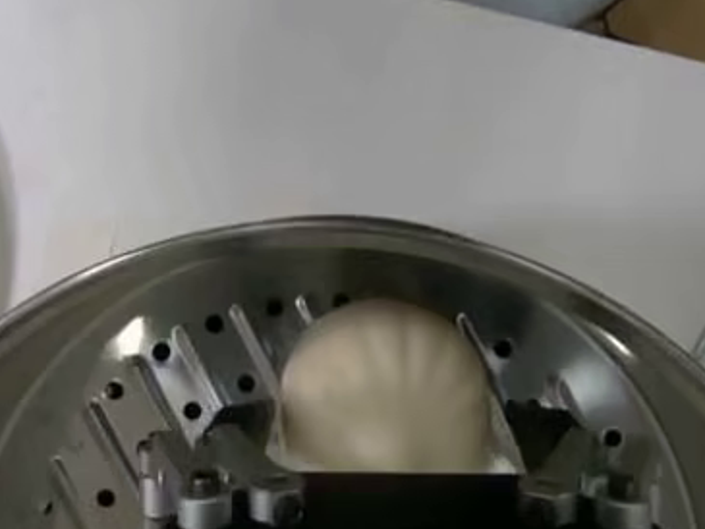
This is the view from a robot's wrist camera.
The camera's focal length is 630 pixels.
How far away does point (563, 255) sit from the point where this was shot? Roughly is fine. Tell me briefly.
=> About 37cm from the camera.
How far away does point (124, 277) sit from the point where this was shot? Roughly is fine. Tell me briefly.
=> About 17cm from the camera.
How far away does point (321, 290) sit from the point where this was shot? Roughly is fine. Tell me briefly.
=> About 24cm from the camera.
